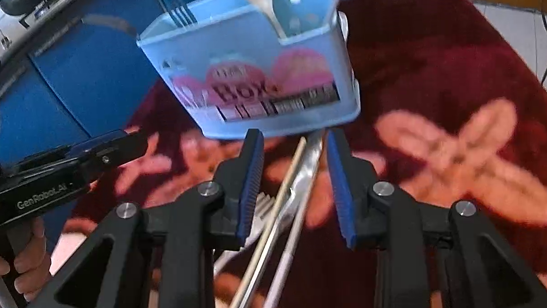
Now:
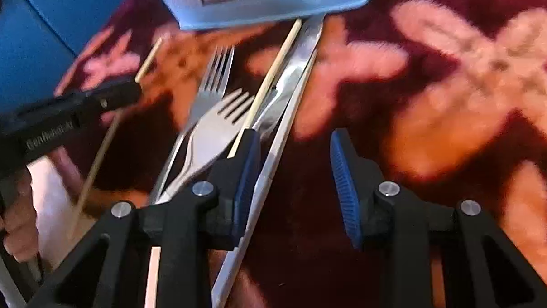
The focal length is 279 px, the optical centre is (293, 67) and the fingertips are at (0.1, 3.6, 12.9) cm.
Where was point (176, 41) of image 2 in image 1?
[203, 149]
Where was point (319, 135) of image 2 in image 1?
[325, 226]
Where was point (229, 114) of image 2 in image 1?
[257, 213]
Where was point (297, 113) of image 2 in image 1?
[307, 209]
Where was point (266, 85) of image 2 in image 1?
[282, 190]
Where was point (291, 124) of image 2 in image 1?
[303, 217]
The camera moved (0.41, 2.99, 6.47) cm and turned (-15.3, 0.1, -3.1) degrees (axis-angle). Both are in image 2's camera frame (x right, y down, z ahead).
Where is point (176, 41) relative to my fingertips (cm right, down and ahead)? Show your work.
Match in image 1: (203, 149)
Lens distortion: small
Without the rotation = (203, 149) rotated by (15.3, -0.1, 3.1) degrees = (204, 68)
Shift in x = 204 - 176 = 28 px
Pixels from centre = 204 - 293 = -89 px
Depth = (focal length · move right - pixels from centre · move ahead) / shift = (279 · 0.41 - (-89) · 6.47) / 28 = (114.39 - (-575.83)) / 28 = 690.22 / 28 = 24.7 cm
Right of the camera ≈ -11.0 cm
Down from the camera ≈ -2.4 cm
Offset = (right, down, depth) - fingertips = (-11.0, -2.4, 24.7) - (0.1, 3.6, 12.9) = (-11.1, -6.0, 11.8) cm
If I closed now, would that point be between the fingertips? no
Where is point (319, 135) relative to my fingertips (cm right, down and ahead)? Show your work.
Match in image 1: (325, 226)
Lens distortion: too large to triangulate
Estimated depth ≈ 14.3 cm
Right of the camera = (x - centre x) · depth / focal length = (319 - 293) · 14.3 / 279 = 1.3 cm
Down from the camera = (y - centre y) · depth / focal length = (135 - 67) · 14.3 / 279 = 3.5 cm
Offset = (right, down, depth) - fingertips = (1.3, 3.5, 14.3) - (0.1, 3.6, 12.9) = (1.2, -0.1, 1.4) cm
If I closed now, would that point be between the fingertips? maybe
